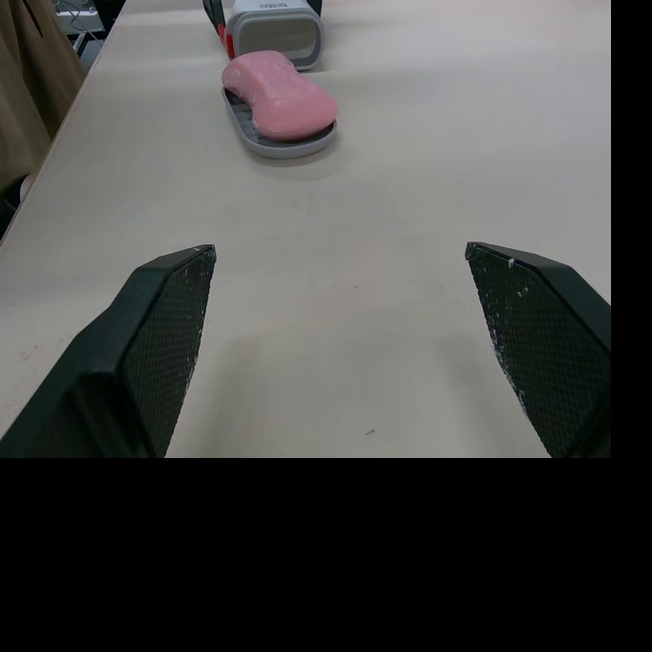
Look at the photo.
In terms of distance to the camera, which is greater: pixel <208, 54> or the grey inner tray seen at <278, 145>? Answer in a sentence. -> Pixel <208, 54> is farther.
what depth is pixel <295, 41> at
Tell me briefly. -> Close to 28.2cm.
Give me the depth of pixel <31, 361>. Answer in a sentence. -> The depth is 12.8cm.
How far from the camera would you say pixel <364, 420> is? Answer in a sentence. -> It's about 11.0cm away.
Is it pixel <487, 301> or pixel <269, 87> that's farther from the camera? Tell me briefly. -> Probably pixel <269, 87>.
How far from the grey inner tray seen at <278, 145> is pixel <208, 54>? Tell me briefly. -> approx 17.2cm
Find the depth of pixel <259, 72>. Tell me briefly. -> Roughly 22.4cm from the viewpoint.
